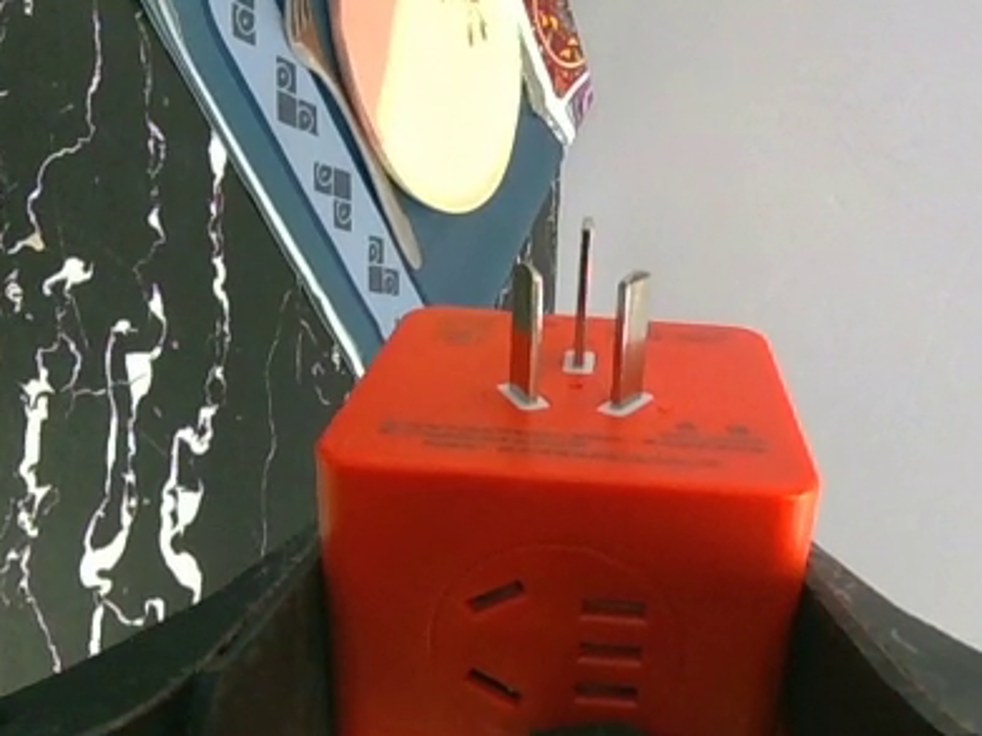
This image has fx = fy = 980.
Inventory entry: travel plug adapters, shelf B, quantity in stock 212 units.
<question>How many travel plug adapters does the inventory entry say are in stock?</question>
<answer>The entry says 212 units are in stock.</answer>
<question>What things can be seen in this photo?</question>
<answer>A plug adapter held by a gripper, a fork, a plate-like round item, a tray-like surface and a marbled surface are in view.</answer>
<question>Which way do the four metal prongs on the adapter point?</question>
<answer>There are three prongs, not four; they point up.</answer>
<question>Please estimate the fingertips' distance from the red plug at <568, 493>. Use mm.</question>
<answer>Close to 41 millimeters.</answer>
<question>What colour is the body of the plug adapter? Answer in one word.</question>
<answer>Red</answer>
